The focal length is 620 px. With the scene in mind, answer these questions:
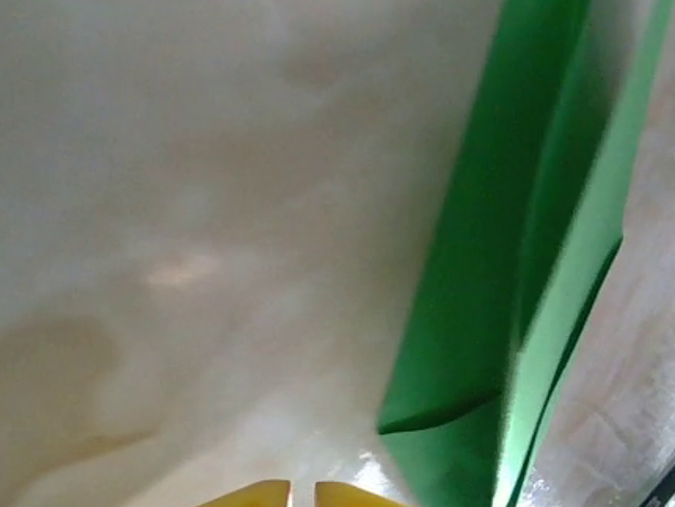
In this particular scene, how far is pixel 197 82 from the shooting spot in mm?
73

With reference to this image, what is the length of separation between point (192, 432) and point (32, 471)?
2.5 cm

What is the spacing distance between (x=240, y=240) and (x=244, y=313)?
12 mm

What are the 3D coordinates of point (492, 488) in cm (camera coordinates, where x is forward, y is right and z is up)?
(19.0, 4.8, -7.3)

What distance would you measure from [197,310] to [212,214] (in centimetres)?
1.4

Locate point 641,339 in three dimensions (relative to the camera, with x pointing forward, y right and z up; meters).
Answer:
(0.252, 0.121, -0.035)

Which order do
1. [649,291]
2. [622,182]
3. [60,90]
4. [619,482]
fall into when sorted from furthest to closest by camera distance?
[619,482], [649,291], [622,182], [60,90]

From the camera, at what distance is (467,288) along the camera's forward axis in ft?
0.445

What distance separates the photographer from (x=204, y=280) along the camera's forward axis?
84 millimetres

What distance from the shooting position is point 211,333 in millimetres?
89

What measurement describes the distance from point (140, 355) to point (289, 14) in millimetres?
48

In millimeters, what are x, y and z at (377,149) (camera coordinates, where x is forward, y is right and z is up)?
(99, 6, 16)

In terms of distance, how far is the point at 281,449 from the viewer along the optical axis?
0.112 metres

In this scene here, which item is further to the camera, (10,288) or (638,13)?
(638,13)

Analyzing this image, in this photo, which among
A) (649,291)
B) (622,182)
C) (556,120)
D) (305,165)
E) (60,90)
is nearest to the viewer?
(60,90)

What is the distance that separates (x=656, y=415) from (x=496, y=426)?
0.206 m

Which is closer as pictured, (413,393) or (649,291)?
(413,393)

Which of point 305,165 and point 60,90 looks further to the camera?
point 305,165

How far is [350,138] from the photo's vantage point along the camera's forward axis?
9.4 centimetres

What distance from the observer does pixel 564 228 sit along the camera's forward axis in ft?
0.513

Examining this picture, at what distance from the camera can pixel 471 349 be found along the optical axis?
14.9cm

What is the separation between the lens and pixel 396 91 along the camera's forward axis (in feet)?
0.319

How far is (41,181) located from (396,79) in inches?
2.16
